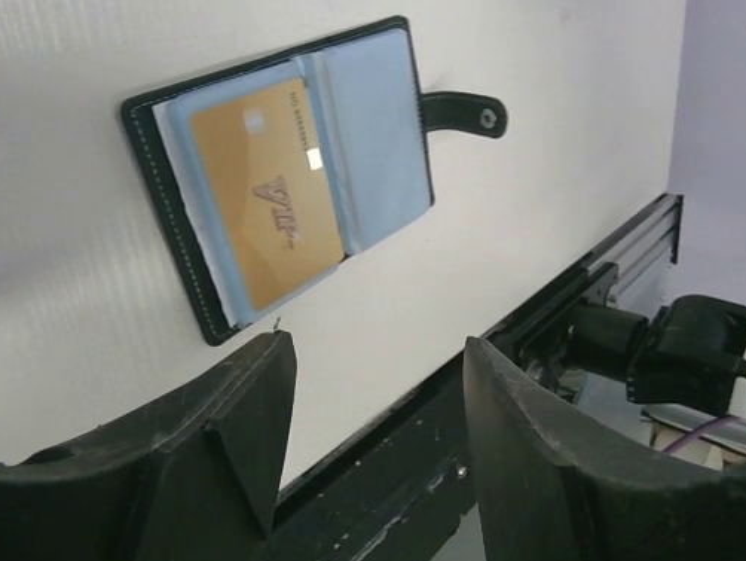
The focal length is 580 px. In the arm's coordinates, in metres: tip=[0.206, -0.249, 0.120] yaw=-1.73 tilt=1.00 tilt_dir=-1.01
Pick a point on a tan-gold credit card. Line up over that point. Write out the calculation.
Tan-gold credit card: at (257, 140)
Where the gripper would land: (160, 264)
Offset right in the picture ≈ 0.040 m
Offset up in the picture ≈ 0.045 m
Picture right, in the arm's axes = (cos(yaw), sin(yaw)) = (cos(-1.73), sin(-1.73)) = (-0.159, -0.987)
Picture up, in the arm's axes = (-sin(yaw), cos(yaw)) = (0.987, -0.159)
Move = offset right · picture right + offset up · picture up = 0.040 · (-0.159, -0.987) + 0.045 · (0.987, -0.159) = (0.038, -0.047) m
Target = tip + move = (0.206, -0.249) + (0.038, -0.047) = (0.244, -0.296) m
Length of the move = √(0.038² + (-0.047)²) = 0.060 m
Lined up to begin with (within 0.02 m)? 0.060 ≥ 0.02, so no
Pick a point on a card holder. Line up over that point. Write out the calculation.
Card holder: at (339, 158)
Where the gripper would land: (160, 264)
Offset right in the picture ≈ 0.084 m
Offset up in the picture ≈ 0.035 m
Picture right, in the arm's axes = (cos(yaw), sin(yaw)) = (cos(-1.73), sin(-1.73)) = (-0.159, -0.987)
Picture up, in the arm's axes = (-sin(yaw), cos(yaw)) = (0.987, -0.159)
Move = offset right · picture right + offset up · picture up = 0.084 · (-0.159, -0.987) + 0.035 · (0.987, -0.159) = (0.021, -0.088) m
Target = tip + move = (0.206, -0.249) + (0.021, -0.088) = (0.227, -0.337) m
Length of the move = √(0.021² + (-0.088)²) = 0.090 m
Lined up to begin with (within 0.02 m)? 0.090 ≥ 0.02, so no
